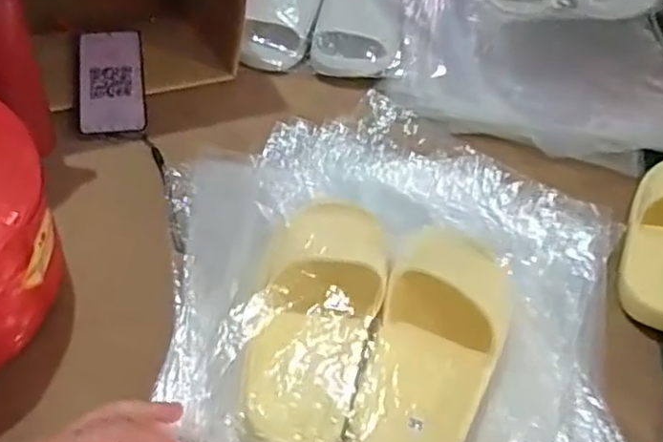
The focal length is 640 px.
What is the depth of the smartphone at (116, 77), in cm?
75.8
